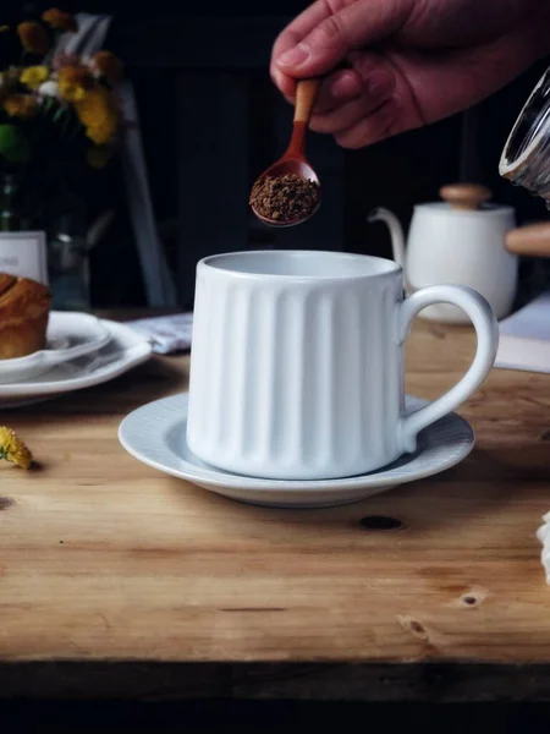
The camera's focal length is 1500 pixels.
Operator: Give me the width of the white ceramic cup, please.
Options: 10.3 cm | 5.2 cm
Robot: 10.3 cm
Operator: Give me the width of the white teapot, please.
Options: 5.7 cm | 2.9 cm | 11.3 cm | 22.4 cm
Robot: 11.3 cm
Operator: What is the Euclidean distance between the white teapot located at (457, 248) and the glass jar located at (69, 264)?
Options: 7.7 cm | 4.0 cm | 29.0 cm | 15.0 cm
Robot: 29.0 cm
Operator: length the teapot lid located at (467, 200) please
Options: 4.3 cm | 9.4 cm | 6.3 cm | 13.9 cm
Robot: 6.3 cm
Operator: Let me check the distance from the white saucer located at (180, 461) to the white ceramic cup located at (312, 363).
Options: 7.6 cm | 2.2 cm | 4.1 cm | 14.2 cm
Robot: 7.6 cm
Operator: What's the real length of the white saucer located at (180, 461), longest dimension?
Options: 10.8 cm | 15.5 cm
Robot: 15.5 cm
